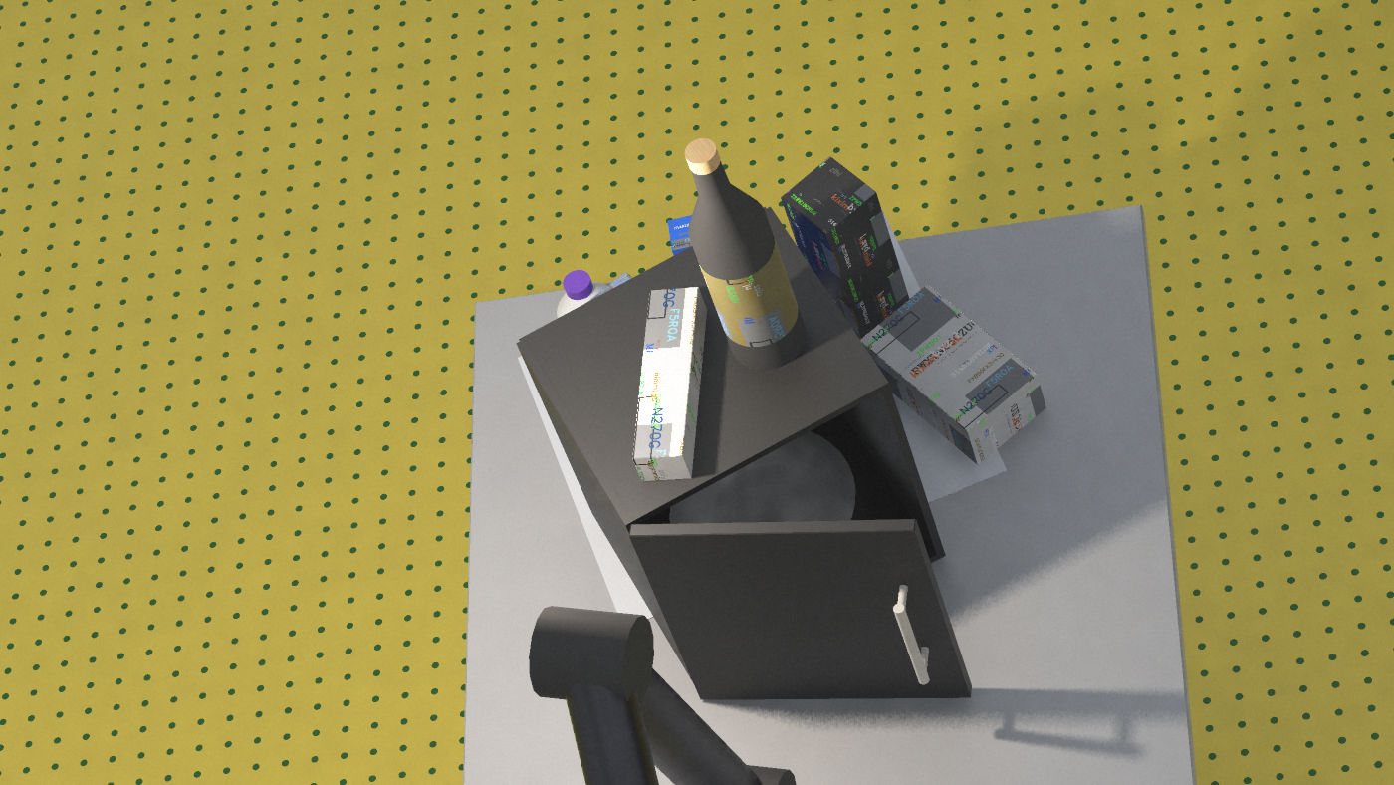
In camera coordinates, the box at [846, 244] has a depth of 14.3ft.
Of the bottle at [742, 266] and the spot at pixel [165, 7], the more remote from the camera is the spot at pixel [165, 7].
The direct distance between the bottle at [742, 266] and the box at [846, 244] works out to 1.3ft.
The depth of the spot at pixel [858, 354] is 13.4ft.
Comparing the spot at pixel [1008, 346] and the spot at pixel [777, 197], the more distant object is the spot at pixel [777, 197].
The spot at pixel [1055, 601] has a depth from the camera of 14.0ft.
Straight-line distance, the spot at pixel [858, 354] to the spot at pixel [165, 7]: 6.8ft.
